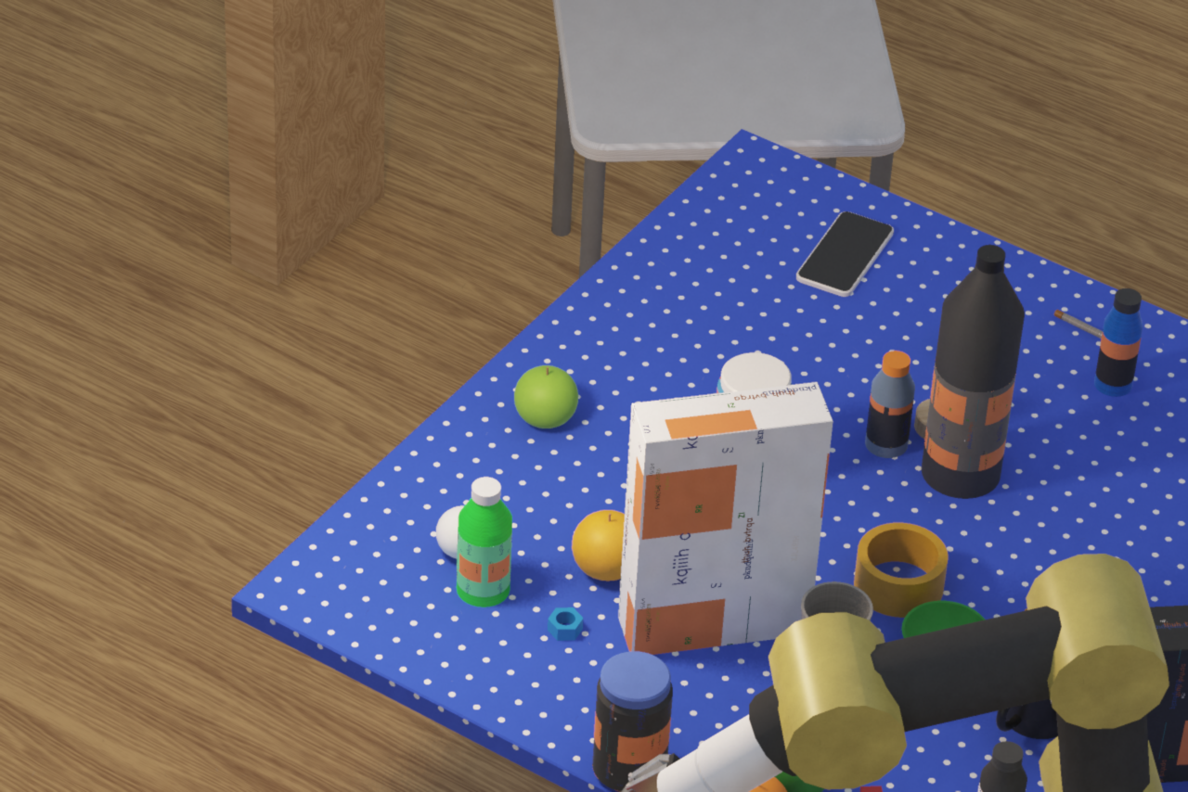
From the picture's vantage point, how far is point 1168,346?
4454mm

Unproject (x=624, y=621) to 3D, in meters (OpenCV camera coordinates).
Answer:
(0.032, 0.237, 4.052)

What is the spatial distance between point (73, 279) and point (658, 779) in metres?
2.118

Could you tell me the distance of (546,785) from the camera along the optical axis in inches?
188.74

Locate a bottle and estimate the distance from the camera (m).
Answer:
(484, 546), 4.027 m

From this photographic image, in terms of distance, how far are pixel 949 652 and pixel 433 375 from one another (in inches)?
77.38

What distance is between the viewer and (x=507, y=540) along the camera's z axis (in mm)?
4038

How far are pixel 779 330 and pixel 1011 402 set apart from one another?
0.361 meters

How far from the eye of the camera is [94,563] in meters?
5.058

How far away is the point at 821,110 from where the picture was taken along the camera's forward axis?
5.098 meters

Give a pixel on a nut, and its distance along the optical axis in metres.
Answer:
(565,618), 4.067 metres

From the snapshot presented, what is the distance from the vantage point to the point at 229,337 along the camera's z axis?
5411 mm

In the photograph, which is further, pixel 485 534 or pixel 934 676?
pixel 485 534

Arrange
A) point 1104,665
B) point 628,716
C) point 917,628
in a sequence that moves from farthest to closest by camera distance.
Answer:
point 917,628, point 628,716, point 1104,665

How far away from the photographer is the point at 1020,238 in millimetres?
5651

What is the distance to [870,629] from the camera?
3.532 m

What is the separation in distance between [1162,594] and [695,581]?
0.529 metres

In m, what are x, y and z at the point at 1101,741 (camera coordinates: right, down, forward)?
(0.469, 0.320, 3.577)

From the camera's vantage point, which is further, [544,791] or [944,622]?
[544,791]
